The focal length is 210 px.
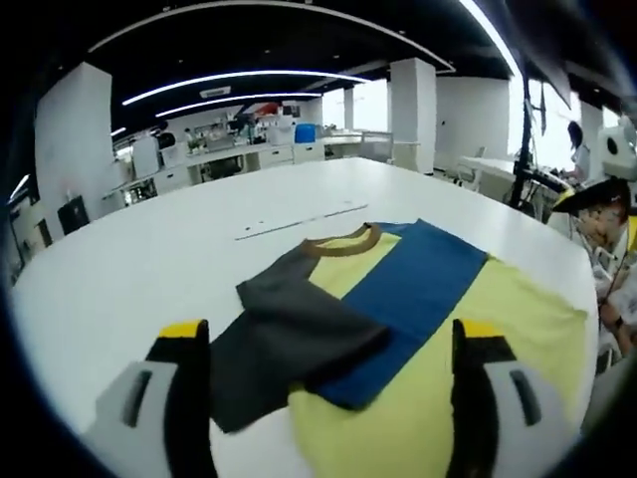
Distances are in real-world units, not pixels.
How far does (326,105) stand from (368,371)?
7874mm

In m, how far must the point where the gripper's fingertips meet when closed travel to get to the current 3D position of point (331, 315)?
0.079

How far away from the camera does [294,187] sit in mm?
623

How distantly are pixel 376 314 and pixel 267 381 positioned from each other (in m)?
0.126

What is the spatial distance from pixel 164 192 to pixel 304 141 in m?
1.758

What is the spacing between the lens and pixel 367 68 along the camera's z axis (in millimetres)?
4229

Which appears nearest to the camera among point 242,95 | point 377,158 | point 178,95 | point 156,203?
point 156,203

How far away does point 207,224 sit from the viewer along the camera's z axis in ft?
1.359

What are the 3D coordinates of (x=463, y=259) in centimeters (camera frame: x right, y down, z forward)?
(20.4, 3.8, 26.8)

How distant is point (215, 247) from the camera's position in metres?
0.332

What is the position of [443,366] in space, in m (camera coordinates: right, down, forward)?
(0.105, 0.121, 0.141)

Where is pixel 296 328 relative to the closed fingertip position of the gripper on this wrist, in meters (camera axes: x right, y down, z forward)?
(-0.028, 0.038, 0.059)

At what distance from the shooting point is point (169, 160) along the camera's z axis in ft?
5.356

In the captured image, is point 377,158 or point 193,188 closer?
point 193,188

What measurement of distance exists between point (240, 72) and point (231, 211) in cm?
513.9

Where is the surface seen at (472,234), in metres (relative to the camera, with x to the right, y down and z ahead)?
(0.289, 0.001, 0.350)

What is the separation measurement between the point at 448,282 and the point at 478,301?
0.163ft

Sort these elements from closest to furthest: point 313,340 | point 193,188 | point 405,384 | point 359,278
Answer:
point 405,384 → point 313,340 → point 359,278 → point 193,188

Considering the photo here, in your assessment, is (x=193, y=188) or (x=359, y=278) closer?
(x=359, y=278)

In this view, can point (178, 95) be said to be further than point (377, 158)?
Yes

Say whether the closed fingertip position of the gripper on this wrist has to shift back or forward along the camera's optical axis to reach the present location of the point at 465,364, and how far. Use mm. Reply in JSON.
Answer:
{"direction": "back", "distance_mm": 65}

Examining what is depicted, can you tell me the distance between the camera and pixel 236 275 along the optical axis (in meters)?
0.267

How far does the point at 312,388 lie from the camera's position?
0.133 m

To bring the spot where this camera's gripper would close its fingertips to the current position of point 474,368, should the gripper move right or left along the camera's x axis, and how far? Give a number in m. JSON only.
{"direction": "right", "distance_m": 0.059}

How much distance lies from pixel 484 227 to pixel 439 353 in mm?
348

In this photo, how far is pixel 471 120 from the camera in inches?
136.37

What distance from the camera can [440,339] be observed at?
16.9 cm
